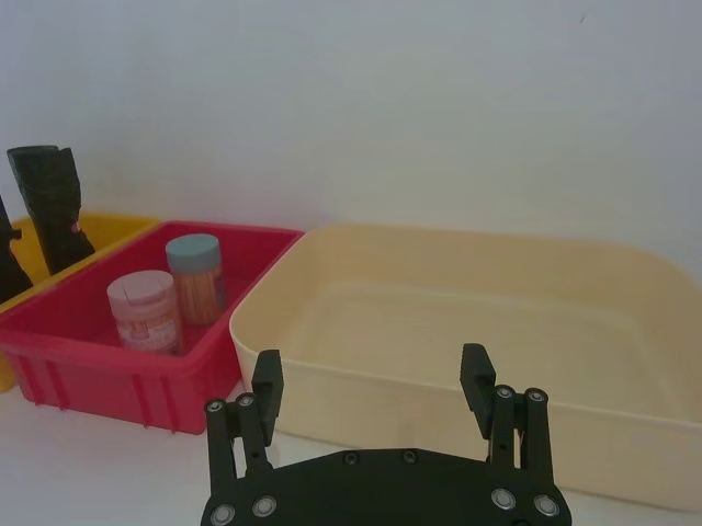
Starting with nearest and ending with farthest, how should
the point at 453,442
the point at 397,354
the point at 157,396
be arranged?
1. the point at 453,442
2. the point at 157,396
3. the point at 397,354

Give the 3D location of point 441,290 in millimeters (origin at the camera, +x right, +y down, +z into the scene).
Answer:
(98, 29, 449)

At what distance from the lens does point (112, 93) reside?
1.610ft

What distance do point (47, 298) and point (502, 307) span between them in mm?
400

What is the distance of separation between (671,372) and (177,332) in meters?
0.379

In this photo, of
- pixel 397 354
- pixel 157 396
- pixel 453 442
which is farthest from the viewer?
pixel 397 354

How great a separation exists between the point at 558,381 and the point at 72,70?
0.591 meters

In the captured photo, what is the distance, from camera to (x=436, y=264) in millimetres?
444

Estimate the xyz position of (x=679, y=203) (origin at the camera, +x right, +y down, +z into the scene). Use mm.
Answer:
(280, -51, 360)

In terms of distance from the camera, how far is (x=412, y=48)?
0.375 metres

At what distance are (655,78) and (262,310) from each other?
35.0 centimetres

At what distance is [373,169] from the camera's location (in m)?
0.439

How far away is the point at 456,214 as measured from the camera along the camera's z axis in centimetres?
43.1

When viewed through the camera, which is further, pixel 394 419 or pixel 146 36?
pixel 146 36

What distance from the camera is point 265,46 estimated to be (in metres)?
0.416

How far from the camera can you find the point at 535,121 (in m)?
0.369

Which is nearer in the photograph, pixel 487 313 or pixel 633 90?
pixel 633 90

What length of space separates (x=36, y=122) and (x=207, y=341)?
0.453 m

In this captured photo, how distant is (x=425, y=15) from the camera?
0.360 m

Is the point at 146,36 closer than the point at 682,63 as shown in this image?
No

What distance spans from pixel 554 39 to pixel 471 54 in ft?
0.209

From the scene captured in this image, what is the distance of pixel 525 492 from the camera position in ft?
0.327

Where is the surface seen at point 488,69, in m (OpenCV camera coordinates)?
(0.120, -0.164, 0.363)
